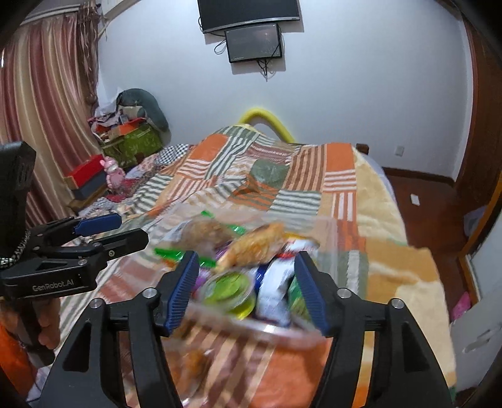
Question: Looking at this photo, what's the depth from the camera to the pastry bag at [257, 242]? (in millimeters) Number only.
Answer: 214

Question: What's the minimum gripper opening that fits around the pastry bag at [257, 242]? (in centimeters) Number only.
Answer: 4.1

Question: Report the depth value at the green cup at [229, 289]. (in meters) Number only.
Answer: 0.175

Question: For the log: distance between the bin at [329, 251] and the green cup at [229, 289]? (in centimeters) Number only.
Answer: 12.6

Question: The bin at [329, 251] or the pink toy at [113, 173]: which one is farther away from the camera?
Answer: pink toy

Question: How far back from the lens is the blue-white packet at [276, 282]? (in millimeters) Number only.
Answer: 195

